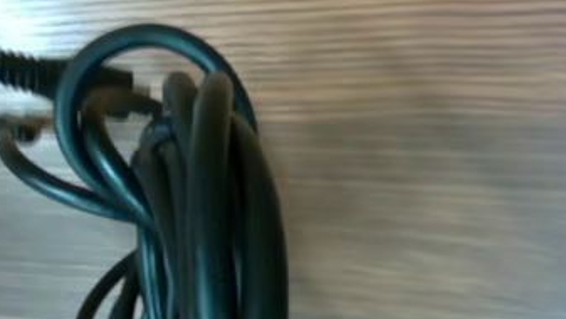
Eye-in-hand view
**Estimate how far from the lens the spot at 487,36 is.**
18 cm

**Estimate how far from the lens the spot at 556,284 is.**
19 cm

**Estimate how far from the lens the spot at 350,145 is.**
19 cm

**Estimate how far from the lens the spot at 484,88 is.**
18 cm

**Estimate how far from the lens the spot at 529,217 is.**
18 cm

